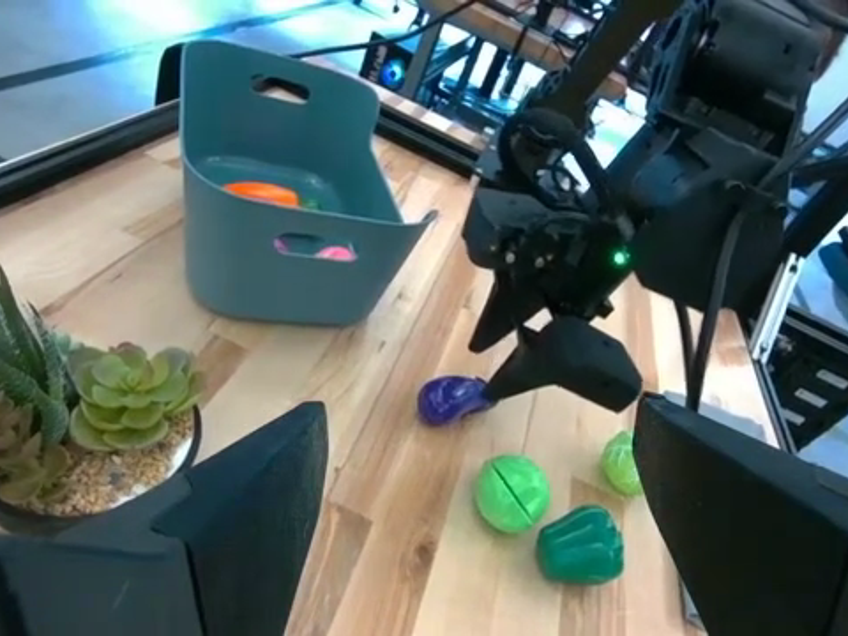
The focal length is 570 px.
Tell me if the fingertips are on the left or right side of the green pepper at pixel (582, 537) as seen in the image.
left

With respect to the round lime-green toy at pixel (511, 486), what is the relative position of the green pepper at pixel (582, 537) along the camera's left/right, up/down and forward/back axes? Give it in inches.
right 1.8, down 1.3 and back 0.1

